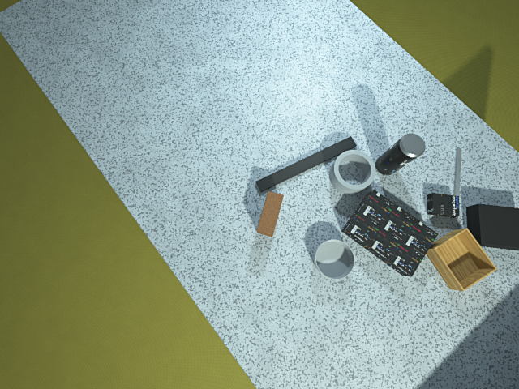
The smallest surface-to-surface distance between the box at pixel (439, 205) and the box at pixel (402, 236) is 1.7 in.
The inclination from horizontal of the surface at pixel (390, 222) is 0°.
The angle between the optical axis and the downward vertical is 13°.
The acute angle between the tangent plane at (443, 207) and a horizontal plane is 0°.
